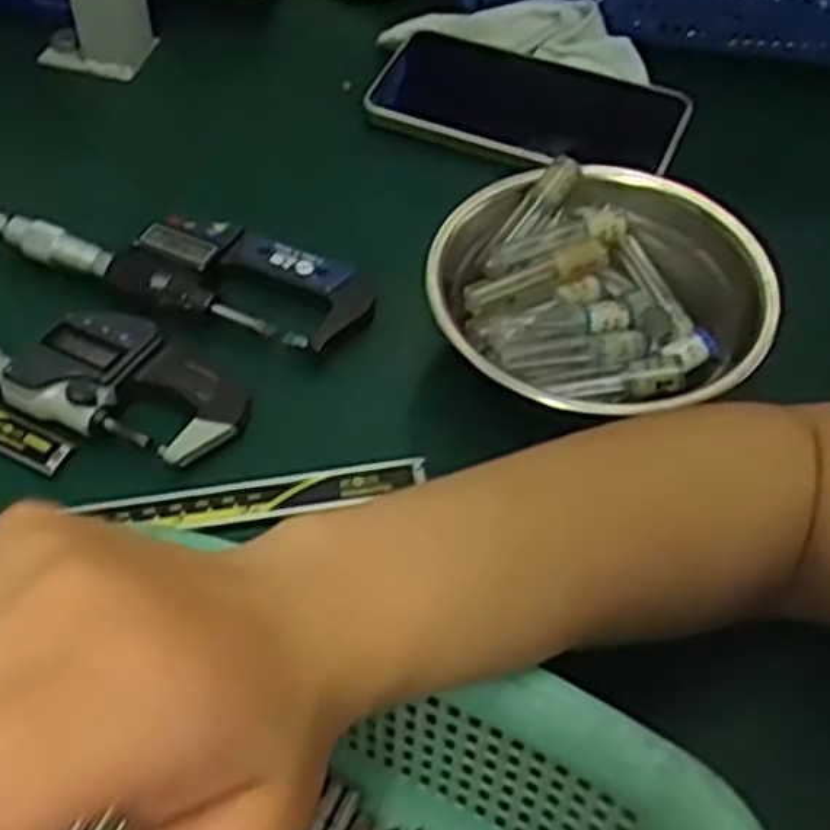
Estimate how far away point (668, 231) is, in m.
0.38
